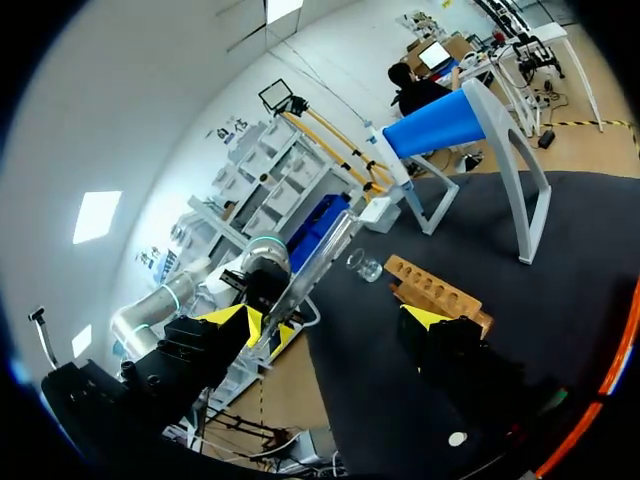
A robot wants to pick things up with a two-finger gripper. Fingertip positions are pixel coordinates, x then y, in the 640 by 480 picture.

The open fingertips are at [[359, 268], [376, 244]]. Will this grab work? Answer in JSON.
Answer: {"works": false, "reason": "finger_hits_object"}

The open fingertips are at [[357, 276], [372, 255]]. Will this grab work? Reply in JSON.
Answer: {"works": true}

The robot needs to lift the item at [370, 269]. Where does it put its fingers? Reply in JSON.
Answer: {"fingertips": [[353, 275], [371, 252]]}

